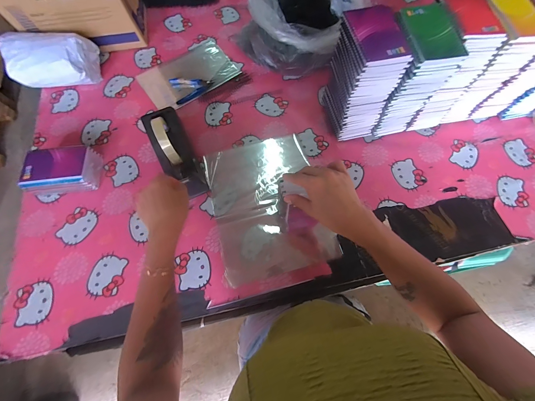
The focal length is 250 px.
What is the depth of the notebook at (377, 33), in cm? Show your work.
Endpoints: (343, 13), (410, 54)
Real span ≈ 13.8 cm
Apparent span = √((410 - 343)² + (54 - 13)²) = 79 px
Distance = focal length · real span / apparent span = 250 · 13.8 / 79 = 43.7 cm
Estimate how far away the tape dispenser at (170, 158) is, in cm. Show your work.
Endpoints: (156, 110), (196, 196)
Real span ≈ 21.4 cm
Apparent span = √((196 - 156)² + (196 - 110)²) = 95 px
Distance = focal length · real span / apparent span = 250 · 21.4 / 95 = 56.3 cm
